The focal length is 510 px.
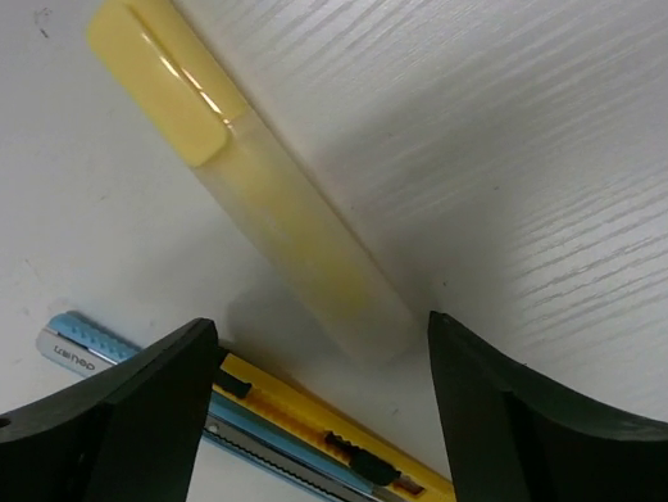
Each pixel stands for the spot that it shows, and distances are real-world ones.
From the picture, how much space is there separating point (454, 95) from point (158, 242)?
0.320ft

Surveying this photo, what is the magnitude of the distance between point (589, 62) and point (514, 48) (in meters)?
0.018

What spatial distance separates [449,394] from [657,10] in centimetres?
10.0

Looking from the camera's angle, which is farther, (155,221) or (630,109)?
(155,221)

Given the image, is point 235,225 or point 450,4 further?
point 235,225

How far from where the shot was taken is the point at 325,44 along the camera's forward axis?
0.129 metres

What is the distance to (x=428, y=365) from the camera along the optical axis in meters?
0.158

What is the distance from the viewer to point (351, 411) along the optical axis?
170mm

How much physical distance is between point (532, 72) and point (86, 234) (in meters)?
0.139

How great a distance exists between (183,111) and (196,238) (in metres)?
0.041

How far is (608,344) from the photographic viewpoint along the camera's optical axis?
14.5cm

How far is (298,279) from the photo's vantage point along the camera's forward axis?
147mm

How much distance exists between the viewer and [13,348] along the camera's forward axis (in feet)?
0.614

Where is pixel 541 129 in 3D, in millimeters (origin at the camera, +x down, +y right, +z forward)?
(-31, 52, 127)

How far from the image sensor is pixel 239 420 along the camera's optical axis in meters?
0.172

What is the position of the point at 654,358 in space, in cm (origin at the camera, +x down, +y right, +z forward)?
(3.1, 9.3, 14.4)

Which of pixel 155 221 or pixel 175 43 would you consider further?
pixel 155 221

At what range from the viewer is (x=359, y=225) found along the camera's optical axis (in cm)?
14.4

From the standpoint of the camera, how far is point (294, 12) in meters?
0.127

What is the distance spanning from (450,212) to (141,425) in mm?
92

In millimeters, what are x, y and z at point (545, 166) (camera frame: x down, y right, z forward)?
(-22, 55, 130)
